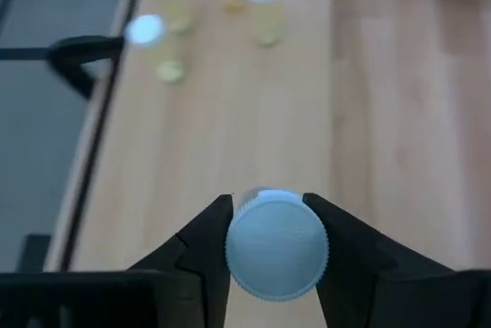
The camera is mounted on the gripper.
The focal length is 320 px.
(1) Does the white cap located at column 276, row 239 fail to be farther from the camera than the yellow bottle located at column 148, row 36?
Solution: yes
(2) Suppose a depth sensor read the yellow bottle located at column 148, row 36 as exactly as far away as the white cap located at column 276, row 239, and the reading for the white cap located at column 276, row 239 was accurate. Was the reading for the yellow bottle located at column 148, row 36 too low or too high?
Solution: too low
(3) Which way could the white-capped bottle located at column 268, row 22 slide in the image and risk hitting the yellow bottle located at column 148, row 36, right or left?
Solution: left
(4) After an up-down flip of the picture, where would the yellow bottle located at column 148, row 36 sit relative to the white-capped bottle located at column 268, row 22: left or right?
Solution: left
